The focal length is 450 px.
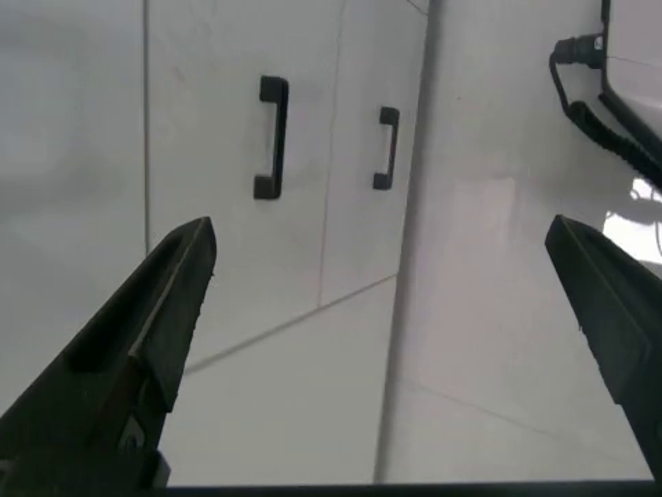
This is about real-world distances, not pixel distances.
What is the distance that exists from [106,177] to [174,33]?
0.327 ft

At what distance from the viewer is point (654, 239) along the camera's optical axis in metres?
0.589

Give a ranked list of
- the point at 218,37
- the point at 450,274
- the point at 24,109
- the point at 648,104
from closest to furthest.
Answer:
the point at 24,109 → the point at 218,37 → the point at 648,104 → the point at 450,274

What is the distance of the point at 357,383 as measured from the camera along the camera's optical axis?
572 mm

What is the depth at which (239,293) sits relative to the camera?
36.7 cm

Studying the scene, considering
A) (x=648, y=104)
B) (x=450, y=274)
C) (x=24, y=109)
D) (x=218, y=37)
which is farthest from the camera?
(x=450, y=274)

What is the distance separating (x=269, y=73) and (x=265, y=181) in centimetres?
8.4

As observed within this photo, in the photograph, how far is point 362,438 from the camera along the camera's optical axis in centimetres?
61.2

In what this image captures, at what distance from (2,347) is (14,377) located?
0.019 meters

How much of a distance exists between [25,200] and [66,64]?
7.3 centimetres

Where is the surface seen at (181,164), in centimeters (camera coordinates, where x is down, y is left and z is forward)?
(-5.5, 9.9, 30.2)

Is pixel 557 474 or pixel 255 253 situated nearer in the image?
pixel 255 253

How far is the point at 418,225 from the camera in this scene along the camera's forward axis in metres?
0.781

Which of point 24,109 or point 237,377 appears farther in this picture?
point 237,377

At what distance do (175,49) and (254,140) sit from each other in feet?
0.290

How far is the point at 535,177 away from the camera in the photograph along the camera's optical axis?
2.184 ft

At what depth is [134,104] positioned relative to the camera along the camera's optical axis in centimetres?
26.7

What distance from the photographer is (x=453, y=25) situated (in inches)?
27.95

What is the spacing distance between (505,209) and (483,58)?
0.237m

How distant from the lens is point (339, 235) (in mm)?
481

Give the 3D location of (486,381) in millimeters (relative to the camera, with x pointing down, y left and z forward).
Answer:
(225, -262, 740)

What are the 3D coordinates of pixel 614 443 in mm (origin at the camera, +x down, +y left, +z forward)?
(292, -424, 639)
